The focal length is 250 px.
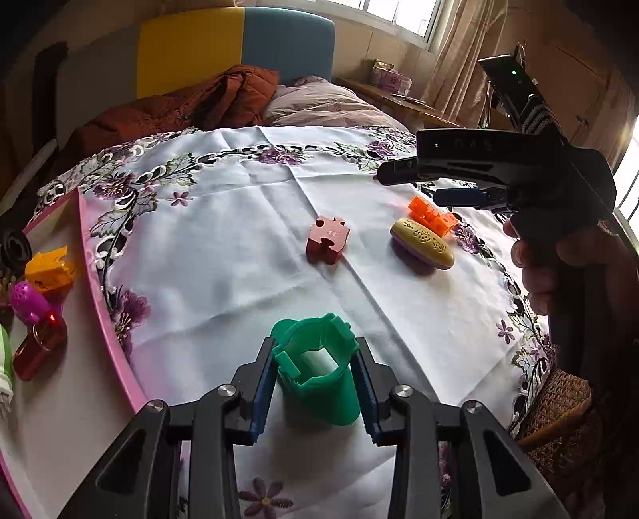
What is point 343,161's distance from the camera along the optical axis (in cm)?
34.0

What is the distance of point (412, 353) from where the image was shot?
16.9 centimetres

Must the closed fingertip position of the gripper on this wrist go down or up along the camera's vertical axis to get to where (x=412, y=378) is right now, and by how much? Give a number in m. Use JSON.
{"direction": "down", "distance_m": 0.037}

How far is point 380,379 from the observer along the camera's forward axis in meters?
0.082

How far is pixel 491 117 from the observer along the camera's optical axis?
1129 mm

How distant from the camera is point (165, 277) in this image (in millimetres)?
166

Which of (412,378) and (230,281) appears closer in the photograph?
(412,378)

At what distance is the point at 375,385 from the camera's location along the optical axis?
0.078m

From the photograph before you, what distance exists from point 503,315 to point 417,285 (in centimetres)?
12.1

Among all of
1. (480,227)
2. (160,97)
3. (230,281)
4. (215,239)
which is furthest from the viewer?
(160,97)

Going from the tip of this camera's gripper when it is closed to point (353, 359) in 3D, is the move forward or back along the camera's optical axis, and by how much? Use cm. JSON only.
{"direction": "back", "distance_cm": 2.8}

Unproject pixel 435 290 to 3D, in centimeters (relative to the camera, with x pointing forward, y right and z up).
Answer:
(21.5, 11.6, -1.1)

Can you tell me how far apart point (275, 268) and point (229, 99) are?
21.98 inches

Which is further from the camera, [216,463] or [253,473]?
[253,473]

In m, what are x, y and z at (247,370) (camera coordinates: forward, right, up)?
(0.088, -0.026, -0.035)

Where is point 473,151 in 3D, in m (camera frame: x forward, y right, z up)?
(0.099, 0.086, 0.069)

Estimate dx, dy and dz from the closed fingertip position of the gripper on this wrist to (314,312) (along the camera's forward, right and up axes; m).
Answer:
(0.046, 0.000, 0.010)

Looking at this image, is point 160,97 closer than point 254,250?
No

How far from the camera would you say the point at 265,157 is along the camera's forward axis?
0.985ft

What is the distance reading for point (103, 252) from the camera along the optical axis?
16.9cm

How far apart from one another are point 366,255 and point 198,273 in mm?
148

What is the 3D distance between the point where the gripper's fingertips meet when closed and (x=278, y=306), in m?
0.052

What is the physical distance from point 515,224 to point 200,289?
22.5 cm

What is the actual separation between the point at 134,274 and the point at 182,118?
20.33 inches

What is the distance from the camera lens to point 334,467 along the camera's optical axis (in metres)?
0.112

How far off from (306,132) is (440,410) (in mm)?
448

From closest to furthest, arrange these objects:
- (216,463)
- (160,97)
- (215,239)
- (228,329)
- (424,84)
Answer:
(216,463), (228,329), (215,239), (160,97), (424,84)
